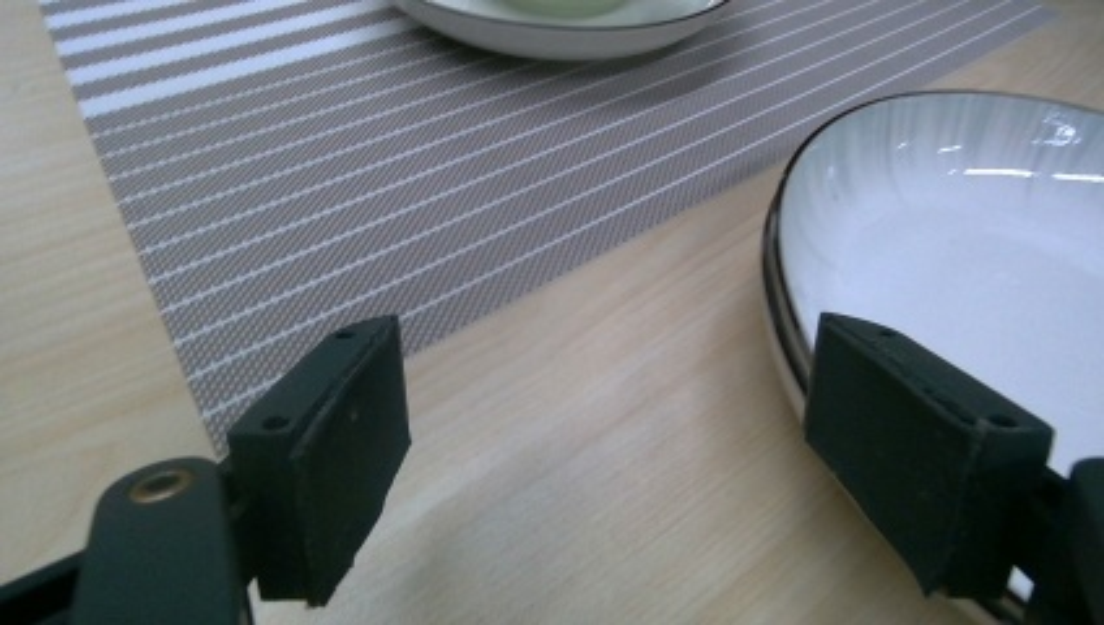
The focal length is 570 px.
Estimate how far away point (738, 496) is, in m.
0.14
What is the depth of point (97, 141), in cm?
19.8
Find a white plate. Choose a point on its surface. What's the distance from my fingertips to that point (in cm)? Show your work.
Where the fingertips would meet: pixel (600, 349), depth ~ 11.4 cm
White plate: pixel (509, 29), depth ~ 20.7 cm
Ahead = object depth - fingertip depth = 20.7 - 11.4 = 9.3 cm
Right of the fingertips ~ -2.6 cm
Down from the fingertips ~ -11.1 cm
Distance = sqrt(ahead**2 + right**2 + down**2) = sqrt(9.3**2 + (-2.6)**2 + (-11.1)**2) = 14.7 cm
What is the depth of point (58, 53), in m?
0.23
